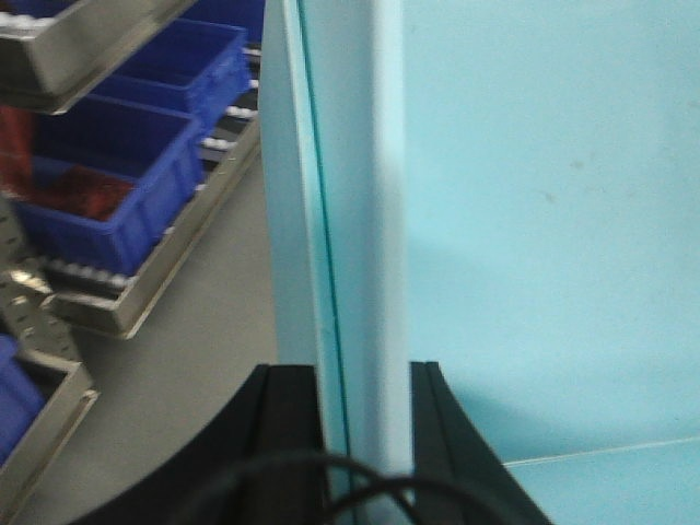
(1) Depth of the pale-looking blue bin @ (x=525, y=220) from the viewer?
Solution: 213 millimeters
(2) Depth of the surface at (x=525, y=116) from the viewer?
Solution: 205 millimeters
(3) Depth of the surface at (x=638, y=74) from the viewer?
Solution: 211 millimeters
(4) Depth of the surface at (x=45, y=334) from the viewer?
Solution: 1021 millimeters
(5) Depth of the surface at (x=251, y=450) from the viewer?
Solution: 81 millimeters
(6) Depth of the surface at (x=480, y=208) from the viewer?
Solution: 210 millimeters
